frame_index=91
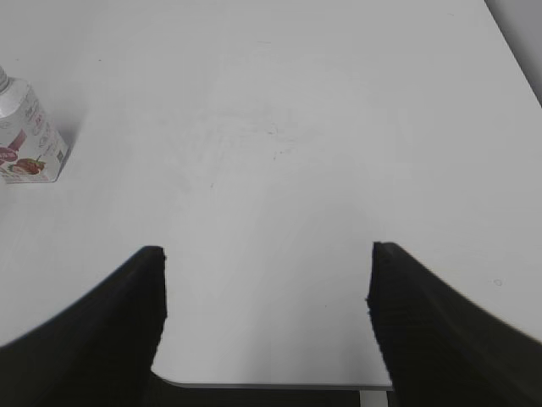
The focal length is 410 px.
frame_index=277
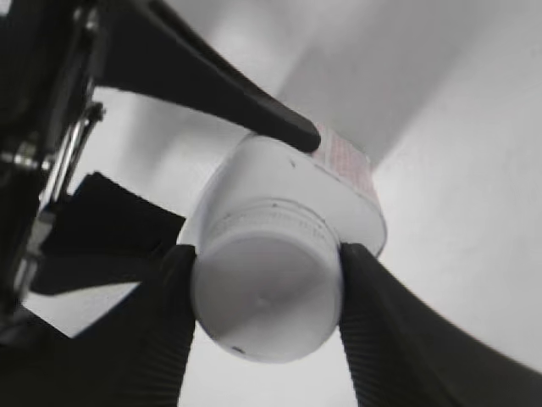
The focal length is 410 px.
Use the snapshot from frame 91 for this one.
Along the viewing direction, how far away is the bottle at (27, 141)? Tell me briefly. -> 0.404 meters or so.
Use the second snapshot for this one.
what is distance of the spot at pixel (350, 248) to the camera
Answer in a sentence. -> The depth is 0.112 meters.
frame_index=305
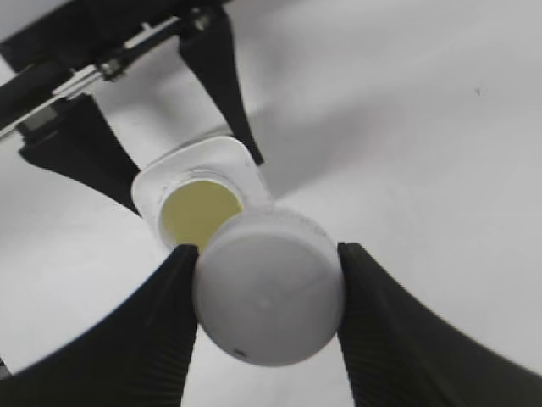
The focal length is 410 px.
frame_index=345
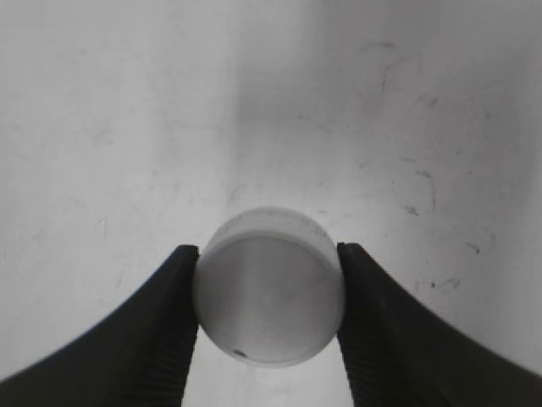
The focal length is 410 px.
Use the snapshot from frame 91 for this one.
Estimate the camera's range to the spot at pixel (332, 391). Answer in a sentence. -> The spot at pixel (332, 391) sits about 0.333 meters away.
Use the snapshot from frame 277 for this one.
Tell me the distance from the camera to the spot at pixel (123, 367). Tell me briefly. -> 0.065 meters, roughly.
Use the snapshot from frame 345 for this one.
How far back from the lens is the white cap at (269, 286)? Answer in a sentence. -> The depth is 0.106 meters.
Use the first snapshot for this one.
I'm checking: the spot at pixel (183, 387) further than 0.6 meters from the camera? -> no
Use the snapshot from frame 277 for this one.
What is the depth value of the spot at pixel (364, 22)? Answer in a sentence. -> That's 0.186 meters.
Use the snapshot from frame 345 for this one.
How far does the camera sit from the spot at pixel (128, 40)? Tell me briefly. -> Depth: 0.154 meters.
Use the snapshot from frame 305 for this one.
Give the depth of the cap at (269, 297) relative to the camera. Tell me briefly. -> 0.107 meters or so.
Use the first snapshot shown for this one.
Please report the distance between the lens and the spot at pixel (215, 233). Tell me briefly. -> Depth: 0.400 meters.
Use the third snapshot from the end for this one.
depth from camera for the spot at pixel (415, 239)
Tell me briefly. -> Around 0.215 meters.
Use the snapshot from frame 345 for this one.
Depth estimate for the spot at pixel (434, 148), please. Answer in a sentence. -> It's roughly 0.149 meters from the lens.
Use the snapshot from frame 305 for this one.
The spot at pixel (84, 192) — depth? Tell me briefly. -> Looks like 0.279 meters.
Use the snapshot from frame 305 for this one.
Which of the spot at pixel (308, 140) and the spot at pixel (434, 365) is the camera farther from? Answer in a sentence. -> I'd go with the spot at pixel (308, 140).
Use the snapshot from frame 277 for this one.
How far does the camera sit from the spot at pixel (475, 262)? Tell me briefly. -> 0.212 meters from the camera.
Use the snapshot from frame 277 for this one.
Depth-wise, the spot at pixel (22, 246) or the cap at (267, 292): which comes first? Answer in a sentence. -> The cap at (267, 292) is closer.
